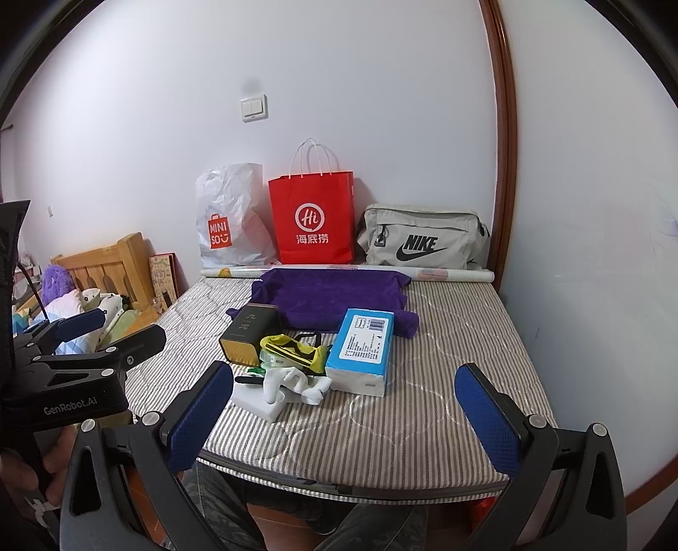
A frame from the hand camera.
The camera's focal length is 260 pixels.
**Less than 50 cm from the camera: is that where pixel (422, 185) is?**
no

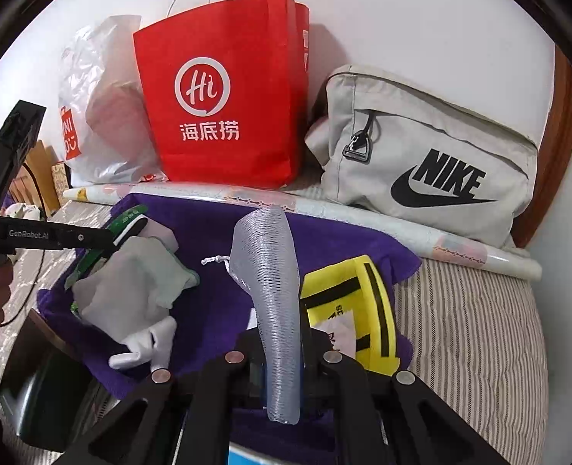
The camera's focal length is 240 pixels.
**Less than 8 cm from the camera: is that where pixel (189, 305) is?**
no

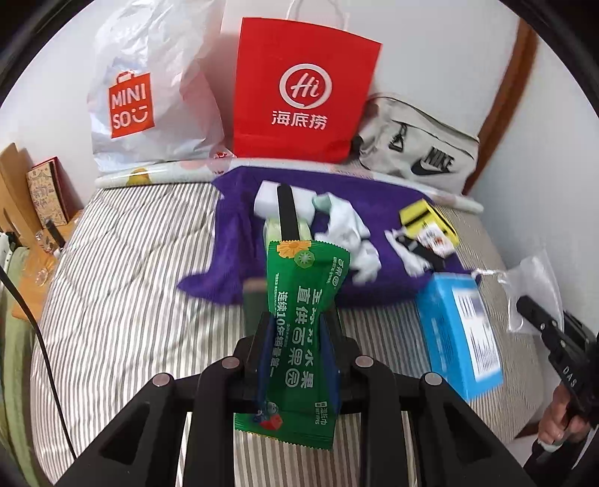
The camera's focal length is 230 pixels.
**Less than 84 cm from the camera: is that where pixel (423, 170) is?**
yes

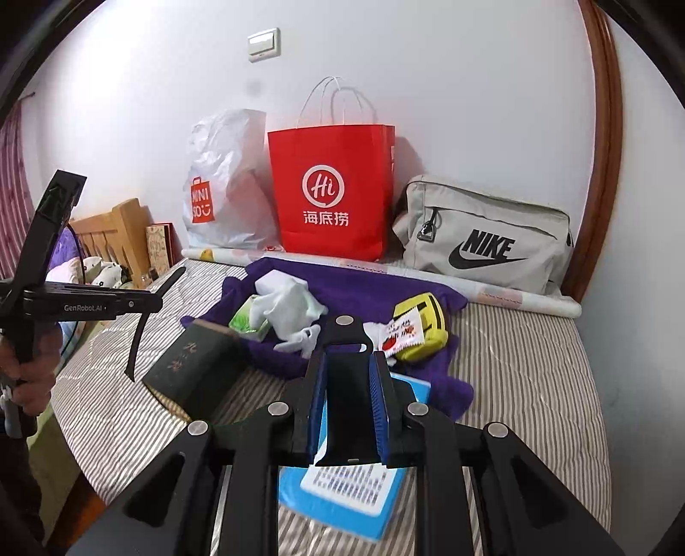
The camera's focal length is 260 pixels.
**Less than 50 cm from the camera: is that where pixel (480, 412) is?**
yes

